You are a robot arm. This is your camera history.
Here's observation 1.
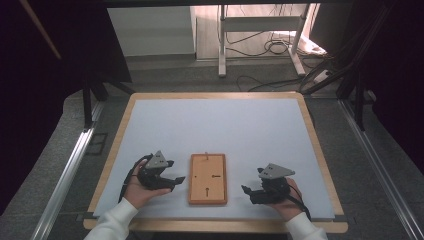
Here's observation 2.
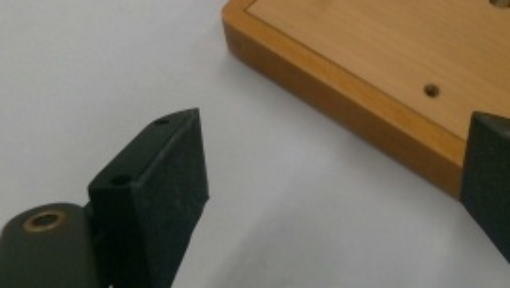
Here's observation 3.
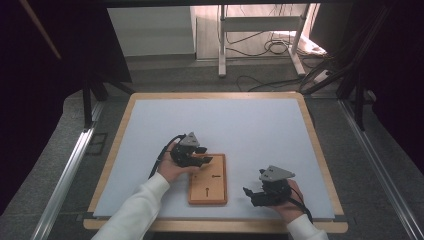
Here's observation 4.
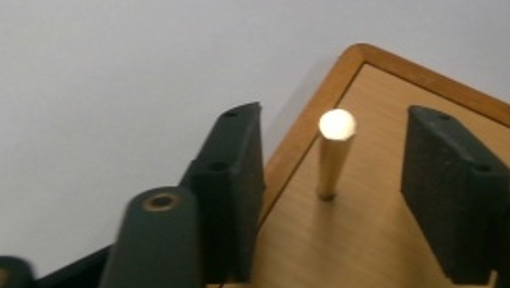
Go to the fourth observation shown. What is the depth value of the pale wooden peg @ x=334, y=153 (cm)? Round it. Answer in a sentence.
The pale wooden peg @ x=334, y=153 is at a depth of 9cm.

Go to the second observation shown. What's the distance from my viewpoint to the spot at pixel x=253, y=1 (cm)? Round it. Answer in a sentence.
The camera sees the spot at pixel x=253, y=1 at a depth of 16cm.

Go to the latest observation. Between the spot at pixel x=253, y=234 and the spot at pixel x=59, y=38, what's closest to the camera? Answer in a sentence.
The spot at pixel x=253, y=234 and the spot at pixel x=59, y=38 differ in depth, and the closer of them is the spot at pixel x=253, y=234.

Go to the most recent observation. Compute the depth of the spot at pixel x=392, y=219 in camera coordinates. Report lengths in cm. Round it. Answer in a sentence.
From the lens, the spot at pixel x=392, y=219 is about 11cm away.

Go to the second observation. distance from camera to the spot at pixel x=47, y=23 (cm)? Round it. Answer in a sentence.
The estimated depth of the spot at pixel x=47, y=23 from the camera is 20cm.

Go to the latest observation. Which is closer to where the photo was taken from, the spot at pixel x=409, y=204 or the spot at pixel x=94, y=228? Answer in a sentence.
Of the spot at pixel x=409, y=204 and the spot at pixel x=94, y=228, nearest the camera position is the spot at pixel x=409, y=204.

